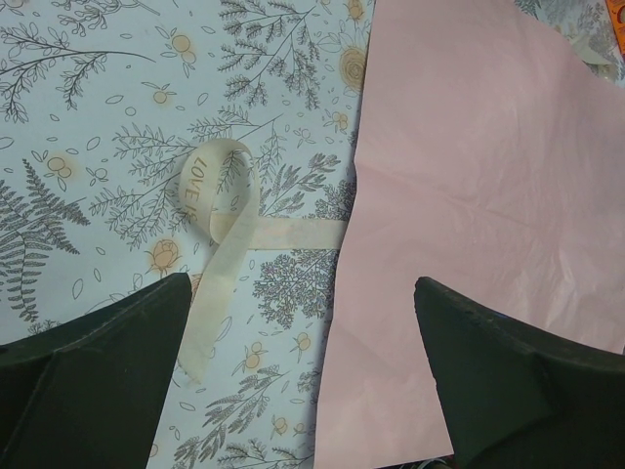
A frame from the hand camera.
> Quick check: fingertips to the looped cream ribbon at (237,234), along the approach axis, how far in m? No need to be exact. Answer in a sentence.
Ignoring sideways offset, the looped cream ribbon at (237,234) is ahead of the fingertips along the gripper's pointing direction by 0.09 metres.
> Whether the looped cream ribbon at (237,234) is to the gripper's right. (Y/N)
N
